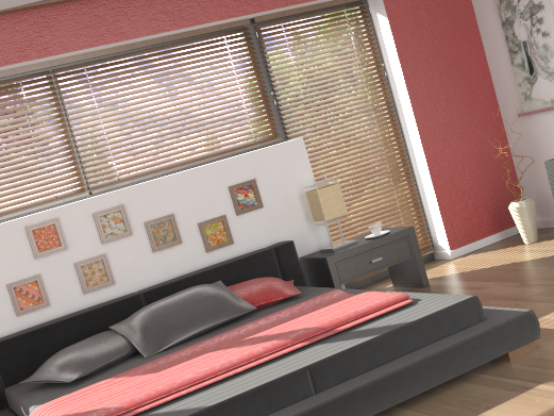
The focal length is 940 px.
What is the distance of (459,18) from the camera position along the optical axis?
23.8 feet

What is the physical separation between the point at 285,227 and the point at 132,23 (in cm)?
166

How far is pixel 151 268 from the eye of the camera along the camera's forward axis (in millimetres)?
6022

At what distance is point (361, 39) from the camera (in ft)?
23.1

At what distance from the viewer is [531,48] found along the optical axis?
6831 mm

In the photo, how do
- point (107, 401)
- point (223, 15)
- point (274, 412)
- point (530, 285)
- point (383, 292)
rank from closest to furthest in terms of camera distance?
1. point (274, 412)
2. point (107, 401)
3. point (383, 292)
4. point (530, 285)
5. point (223, 15)

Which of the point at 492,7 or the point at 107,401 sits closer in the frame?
the point at 107,401

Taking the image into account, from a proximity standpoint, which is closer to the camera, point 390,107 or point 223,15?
point 223,15

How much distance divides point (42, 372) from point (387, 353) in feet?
6.61

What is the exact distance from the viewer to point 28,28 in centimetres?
588

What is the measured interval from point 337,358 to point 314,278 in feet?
7.66

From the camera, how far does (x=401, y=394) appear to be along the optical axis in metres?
3.90

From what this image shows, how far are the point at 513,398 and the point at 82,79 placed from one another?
3725 millimetres

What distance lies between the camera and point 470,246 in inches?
282

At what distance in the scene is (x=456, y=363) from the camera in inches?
158

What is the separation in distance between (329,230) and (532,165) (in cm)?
191

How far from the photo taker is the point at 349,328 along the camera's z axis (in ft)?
14.3

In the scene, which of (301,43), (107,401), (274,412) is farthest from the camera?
(301,43)

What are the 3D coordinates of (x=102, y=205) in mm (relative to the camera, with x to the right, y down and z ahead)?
(-1075, -12, 5915)

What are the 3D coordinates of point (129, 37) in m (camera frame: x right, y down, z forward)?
(-0.94, -1.09, 6.14)

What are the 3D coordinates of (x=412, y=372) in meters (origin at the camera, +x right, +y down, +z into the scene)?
(0.57, 0.69, 3.92)

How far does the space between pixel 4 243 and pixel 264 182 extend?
1.72m

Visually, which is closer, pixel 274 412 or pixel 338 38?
pixel 274 412
